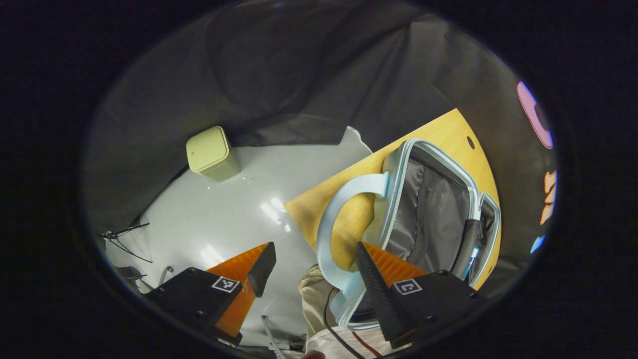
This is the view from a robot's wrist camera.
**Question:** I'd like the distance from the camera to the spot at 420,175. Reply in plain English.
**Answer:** The camera's distance to the spot at 420,175 comes out to 18.4 cm.

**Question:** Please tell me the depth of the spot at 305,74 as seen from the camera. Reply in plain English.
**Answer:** In this image, the depth of the spot at 305,74 is roughly 40.9 cm.

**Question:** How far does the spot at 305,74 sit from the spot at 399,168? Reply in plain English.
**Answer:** As the crow flies, the spot at 399,168 to the spot at 305,74 is 48.2 cm.

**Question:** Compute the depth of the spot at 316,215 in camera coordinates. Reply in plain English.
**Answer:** From the viewpoint of this photo, the spot at 316,215 is 17.6 cm away.

